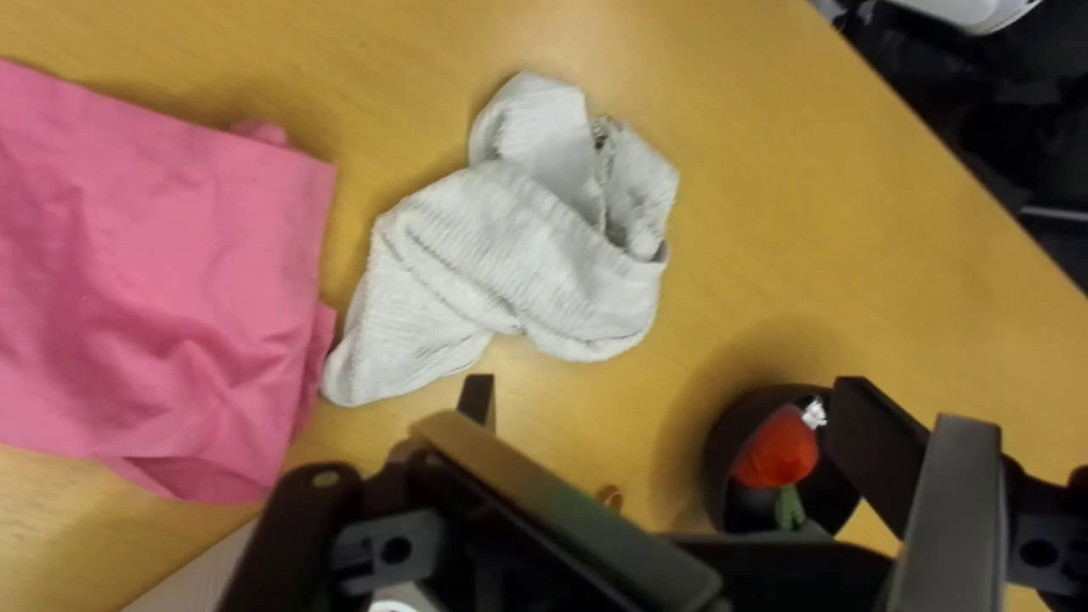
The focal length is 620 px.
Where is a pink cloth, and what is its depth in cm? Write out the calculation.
Location: (162, 264)
Endpoints: (167, 116), (167, 498)
Span in the image = 498 − 116 = 382 px
True span ≈ 21.7 cm
Depth = focal length × true span / span in the image = 620 × 21.7 / 382 = 35.2 cm
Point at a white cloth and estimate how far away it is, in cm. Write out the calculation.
Location: (518, 255)
Endpoints: (377, 218), (655, 314)
Span in the image = √((655 − 377)² + (314 − 218)²) = 294 px
True span ≈ 18.2 cm
Depth = focal length × true span / span in the image = 620 × 18.2 / 294 = 38.4 cm
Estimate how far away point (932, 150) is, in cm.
56.1
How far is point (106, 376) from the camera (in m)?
0.33
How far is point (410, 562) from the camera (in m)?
0.11
